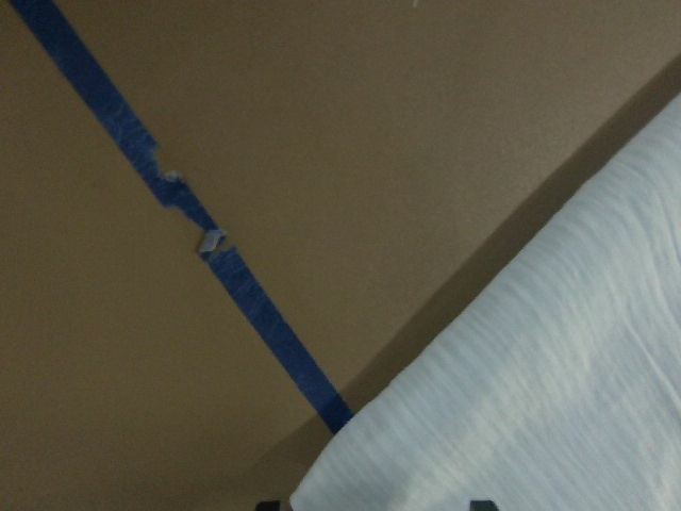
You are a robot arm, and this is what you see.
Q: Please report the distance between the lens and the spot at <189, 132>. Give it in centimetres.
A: I'd estimate 15.2 cm.
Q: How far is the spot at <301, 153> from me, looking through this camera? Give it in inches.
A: Looks like 6.3 in.
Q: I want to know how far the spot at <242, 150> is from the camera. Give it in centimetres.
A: Estimated at 15.6 cm.
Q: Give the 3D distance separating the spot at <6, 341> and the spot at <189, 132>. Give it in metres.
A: I get 0.084 m.
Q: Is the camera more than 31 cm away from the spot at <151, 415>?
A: no
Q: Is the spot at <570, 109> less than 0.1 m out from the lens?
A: no
